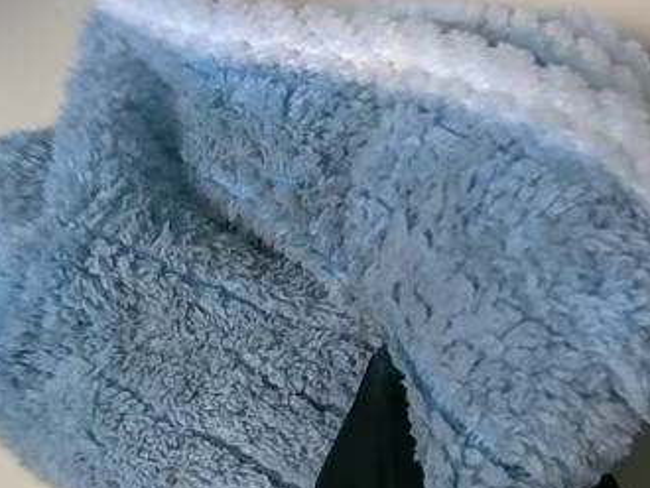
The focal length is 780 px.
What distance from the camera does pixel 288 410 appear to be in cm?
12.8

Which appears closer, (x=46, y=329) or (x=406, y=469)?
(x=406, y=469)

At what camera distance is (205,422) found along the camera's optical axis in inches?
5.24

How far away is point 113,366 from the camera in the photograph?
14.2cm

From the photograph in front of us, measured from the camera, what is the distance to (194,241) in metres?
0.14

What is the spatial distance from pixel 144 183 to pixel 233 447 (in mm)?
50

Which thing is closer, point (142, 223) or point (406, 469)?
point (406, 469)

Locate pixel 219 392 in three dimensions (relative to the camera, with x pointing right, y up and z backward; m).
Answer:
(-0.018, -0.025, -0.133)

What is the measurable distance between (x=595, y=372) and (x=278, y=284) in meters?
0.06

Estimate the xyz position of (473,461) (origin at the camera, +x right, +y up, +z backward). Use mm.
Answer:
(17, -25, -87)

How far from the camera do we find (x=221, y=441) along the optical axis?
13.1 cm

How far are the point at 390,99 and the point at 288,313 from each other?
0.130 feet

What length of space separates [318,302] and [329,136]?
0.03 meters

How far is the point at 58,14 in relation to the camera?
0.24 m

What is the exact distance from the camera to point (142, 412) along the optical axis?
0.14 meters

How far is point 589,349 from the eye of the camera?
3.44 inches

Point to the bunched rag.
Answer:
(373,272)
